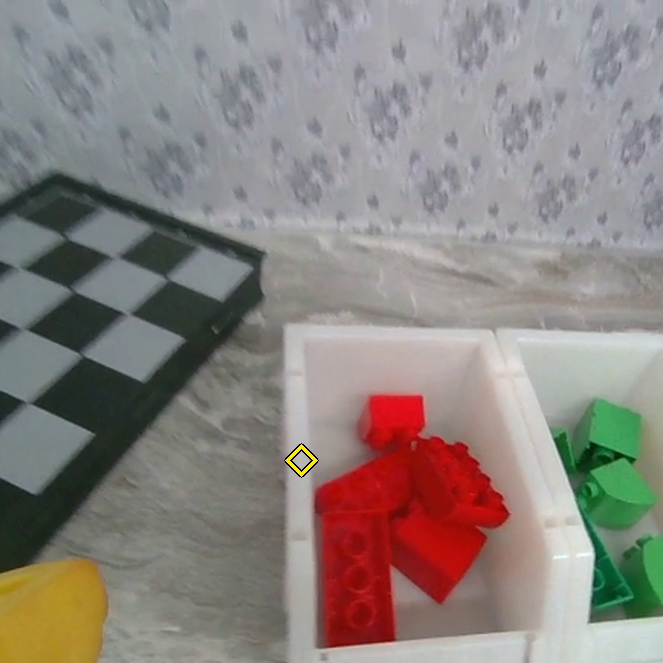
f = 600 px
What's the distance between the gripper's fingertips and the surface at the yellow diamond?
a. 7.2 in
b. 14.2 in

a

